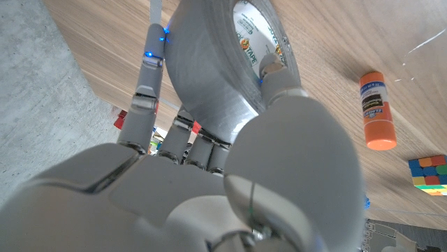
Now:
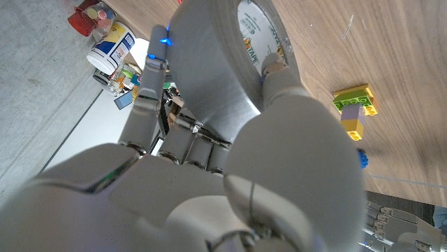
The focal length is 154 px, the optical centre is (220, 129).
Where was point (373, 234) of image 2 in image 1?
out of view
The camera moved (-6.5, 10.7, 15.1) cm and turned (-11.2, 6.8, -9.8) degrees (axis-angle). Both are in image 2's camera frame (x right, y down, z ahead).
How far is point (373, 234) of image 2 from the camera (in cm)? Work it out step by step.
In image 1: out of view, so can't triangulate
Depth by eye: about 42.8 cm
